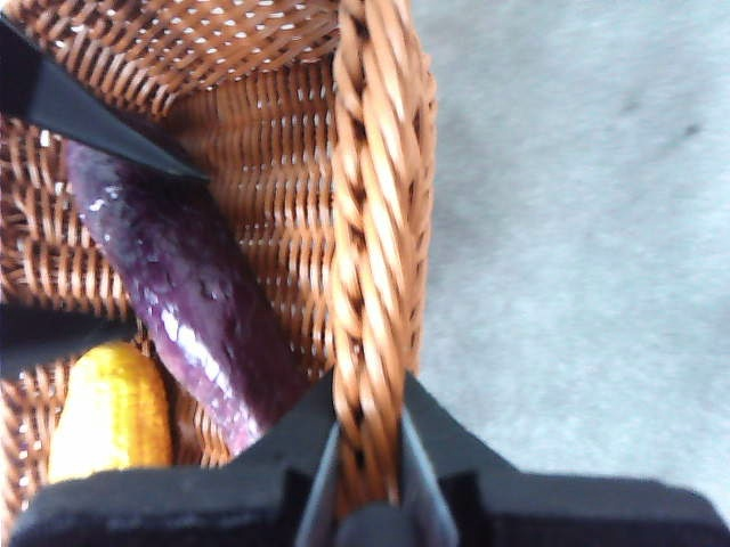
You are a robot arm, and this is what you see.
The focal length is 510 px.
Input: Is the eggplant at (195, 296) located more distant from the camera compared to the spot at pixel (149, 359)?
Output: No.
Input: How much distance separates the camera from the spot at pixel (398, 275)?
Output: 10 cm.
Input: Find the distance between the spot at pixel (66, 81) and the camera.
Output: 16 cm.
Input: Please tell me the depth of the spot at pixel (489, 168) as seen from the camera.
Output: 23 cm.
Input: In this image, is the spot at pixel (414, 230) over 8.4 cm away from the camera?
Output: Yes.
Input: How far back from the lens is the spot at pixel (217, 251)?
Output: 20 cm.
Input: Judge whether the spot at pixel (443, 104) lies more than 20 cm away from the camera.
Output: Yes.
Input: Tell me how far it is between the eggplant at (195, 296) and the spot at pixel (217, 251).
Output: 2 cm.
